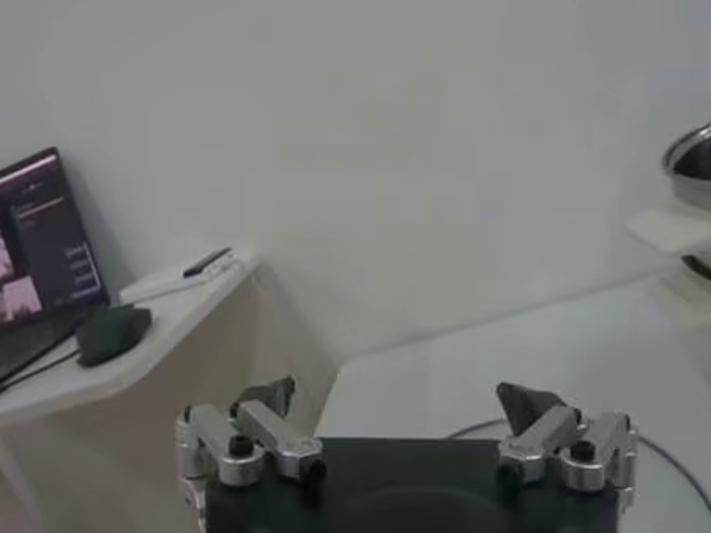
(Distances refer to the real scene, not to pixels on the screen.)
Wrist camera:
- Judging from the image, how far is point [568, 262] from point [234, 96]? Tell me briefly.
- Looks like 20.2 in.
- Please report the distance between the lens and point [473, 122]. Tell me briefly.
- Estimated at 26.1 in.
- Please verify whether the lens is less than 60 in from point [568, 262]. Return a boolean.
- true
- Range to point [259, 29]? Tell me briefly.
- Looks like 27.1 in.
